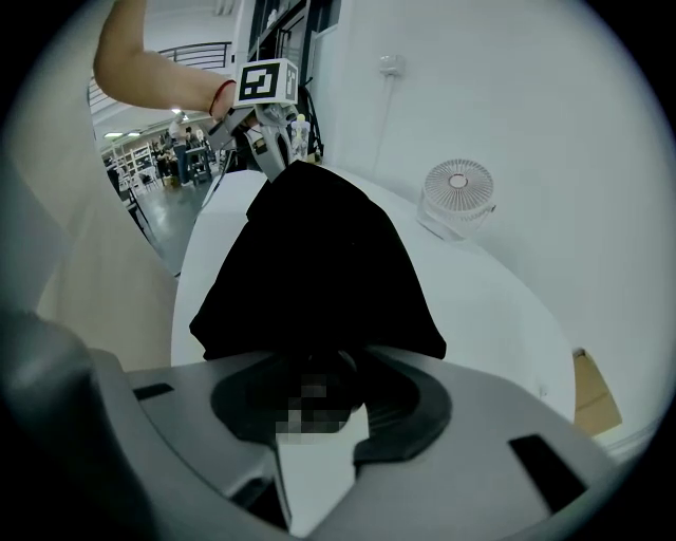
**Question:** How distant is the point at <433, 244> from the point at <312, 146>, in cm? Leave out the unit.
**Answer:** 92.2

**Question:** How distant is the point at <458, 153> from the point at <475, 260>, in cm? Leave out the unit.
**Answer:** 35.5

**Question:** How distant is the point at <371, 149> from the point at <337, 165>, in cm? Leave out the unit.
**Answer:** 23.8

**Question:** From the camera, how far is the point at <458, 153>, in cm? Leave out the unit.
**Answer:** 35.6

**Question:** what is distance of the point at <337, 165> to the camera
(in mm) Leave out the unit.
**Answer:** 782

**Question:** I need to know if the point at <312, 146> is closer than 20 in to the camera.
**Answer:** no

